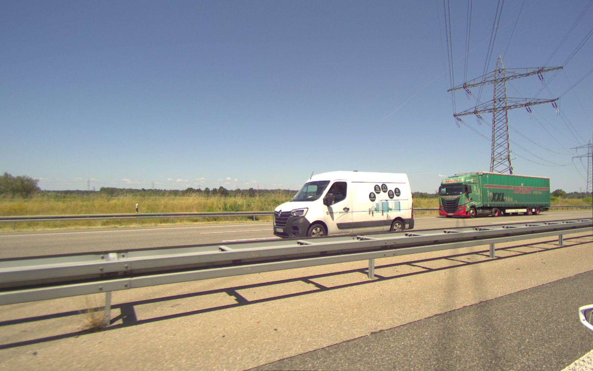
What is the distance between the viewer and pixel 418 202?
12243 millimetres

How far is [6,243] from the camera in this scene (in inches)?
403

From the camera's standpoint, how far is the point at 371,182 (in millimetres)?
11108

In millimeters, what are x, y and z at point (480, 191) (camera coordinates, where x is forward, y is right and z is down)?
(27915, 16644, 354)

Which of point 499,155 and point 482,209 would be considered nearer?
point 482,209

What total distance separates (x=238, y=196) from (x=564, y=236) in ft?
75.4

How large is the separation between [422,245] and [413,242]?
196 mm

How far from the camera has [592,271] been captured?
5.87 meters

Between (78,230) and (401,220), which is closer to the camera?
(401,220)

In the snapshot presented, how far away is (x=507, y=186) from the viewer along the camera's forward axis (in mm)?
30328

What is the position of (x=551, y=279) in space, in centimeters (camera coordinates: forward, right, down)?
(524, 435, 151)

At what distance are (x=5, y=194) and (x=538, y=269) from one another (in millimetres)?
28004

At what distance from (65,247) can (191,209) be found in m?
15.0

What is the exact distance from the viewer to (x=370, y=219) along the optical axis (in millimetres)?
10844

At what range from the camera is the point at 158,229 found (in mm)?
14822

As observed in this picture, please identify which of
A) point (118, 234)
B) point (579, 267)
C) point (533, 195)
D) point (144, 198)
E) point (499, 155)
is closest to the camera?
point (579, 267)

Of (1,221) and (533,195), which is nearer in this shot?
(1,221)

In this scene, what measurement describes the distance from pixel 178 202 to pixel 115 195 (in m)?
4.66

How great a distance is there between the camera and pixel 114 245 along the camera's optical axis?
30.4ft

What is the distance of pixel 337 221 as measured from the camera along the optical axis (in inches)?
417

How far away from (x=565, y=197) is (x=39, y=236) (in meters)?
83.8

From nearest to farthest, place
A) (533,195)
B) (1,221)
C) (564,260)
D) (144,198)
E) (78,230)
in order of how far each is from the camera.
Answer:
(564,260) < (78,230) < (1,221) < (144,198) < (533,195)

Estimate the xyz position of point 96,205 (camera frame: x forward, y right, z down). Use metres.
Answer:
(21.89, -14.54, 1.22)
